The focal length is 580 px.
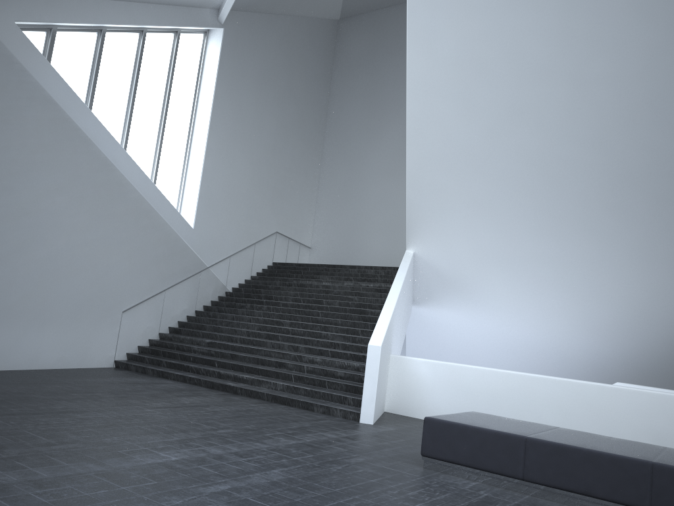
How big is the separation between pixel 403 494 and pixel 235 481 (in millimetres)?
1536

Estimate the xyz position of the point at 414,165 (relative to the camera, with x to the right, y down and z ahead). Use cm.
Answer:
(176, -198, 1325)

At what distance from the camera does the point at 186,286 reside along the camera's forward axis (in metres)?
15.8

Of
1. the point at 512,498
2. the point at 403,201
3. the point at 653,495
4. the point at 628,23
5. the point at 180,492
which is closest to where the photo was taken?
the point at 180,492

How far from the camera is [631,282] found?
11.6m

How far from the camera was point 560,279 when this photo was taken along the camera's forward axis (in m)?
12.7

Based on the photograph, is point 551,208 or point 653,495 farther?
point 551,208

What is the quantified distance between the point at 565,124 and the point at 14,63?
32.1 feet

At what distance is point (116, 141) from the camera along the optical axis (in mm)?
12909

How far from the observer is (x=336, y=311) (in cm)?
1496

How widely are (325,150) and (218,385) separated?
1500 centimetres

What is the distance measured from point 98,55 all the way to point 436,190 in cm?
810

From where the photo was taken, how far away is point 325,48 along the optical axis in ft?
79.2

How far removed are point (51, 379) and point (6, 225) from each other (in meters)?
2.84

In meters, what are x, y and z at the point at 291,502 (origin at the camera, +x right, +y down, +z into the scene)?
(-0.37, 2.02, 4.72)

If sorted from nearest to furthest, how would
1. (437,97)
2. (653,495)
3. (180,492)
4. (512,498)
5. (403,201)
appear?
1. (180,492)
2. (653,495)
3. (512,498)
4. (437,97)
5. (403,201)

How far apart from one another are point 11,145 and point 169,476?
7.90 meters

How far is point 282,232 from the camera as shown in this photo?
21411mm

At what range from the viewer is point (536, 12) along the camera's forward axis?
30.4 feet

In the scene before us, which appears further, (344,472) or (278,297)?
(278,297)

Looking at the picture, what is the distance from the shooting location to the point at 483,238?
44.0ft

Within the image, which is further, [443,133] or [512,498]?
[443,133]

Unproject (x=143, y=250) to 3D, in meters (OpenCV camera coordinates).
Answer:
(-4.64, -0.07, 14.03)
